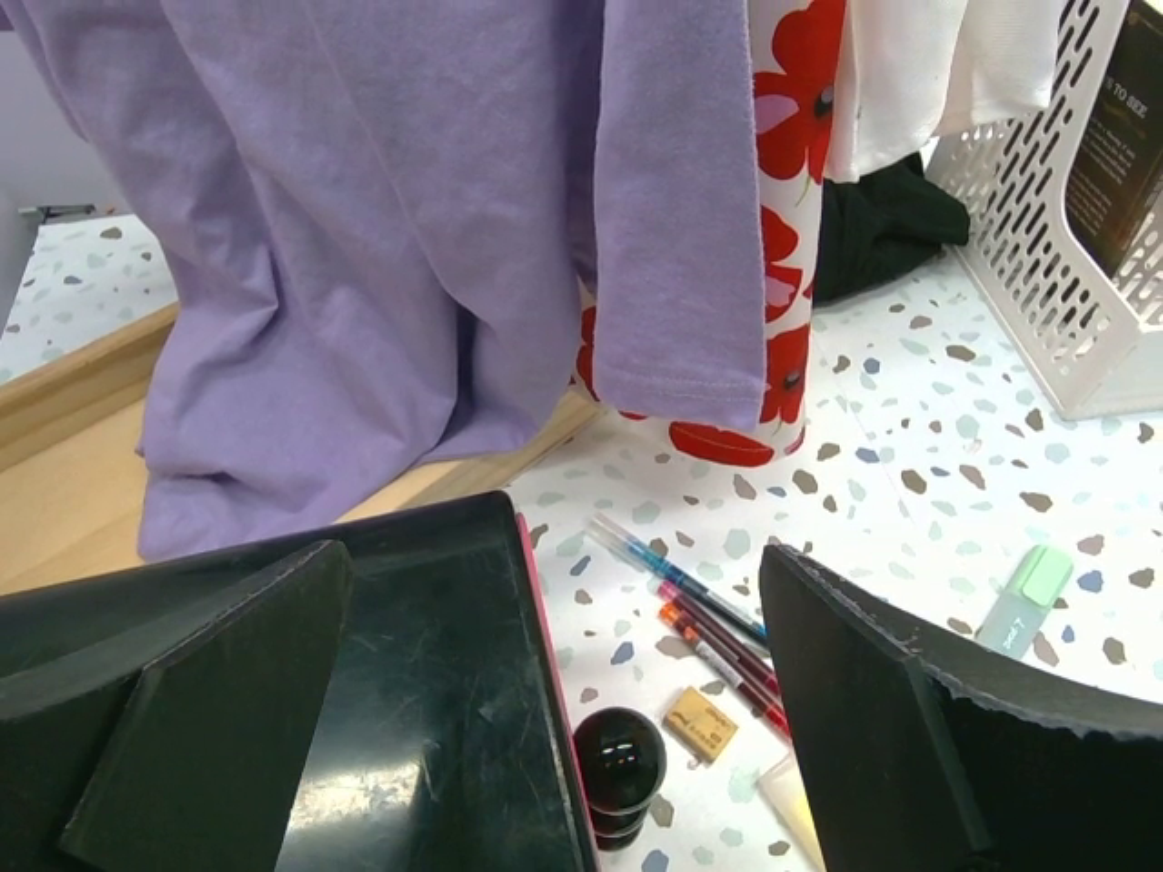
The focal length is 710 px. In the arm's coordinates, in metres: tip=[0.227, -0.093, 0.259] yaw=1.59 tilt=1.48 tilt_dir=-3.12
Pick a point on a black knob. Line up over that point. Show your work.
Black knob: at (620, 758)
Where the gripper would land: (564, 668)
Gap right in the image ≈ 0.016 m
Gap up in the image ≈ -0.019 m
Image right, in the arm's axes = (cos(yaw), sin(yaw)) = (cos(1.59), sin(1.59)) = (-0.019, 1.000)
Image up, in the arm's axes = (-sin(yaw), cos(yaw)) = (-1.000, -0.019)
Move = gap right × image right + gap up × image up = 0.016 × (-0.019, 1.000) + (-0.019) × (-1.000, -0.019) = (0.019, 0.016) m
Goal = tip + move = (0.227, -0.093) + (0.019, 0.016) = (0.246, -0.077) m
Distance to move = √(0.019² + 0.016²) = 0.025 m
Lined up already (within 0.02 m)? 0.025 ≥ 0.02, so no
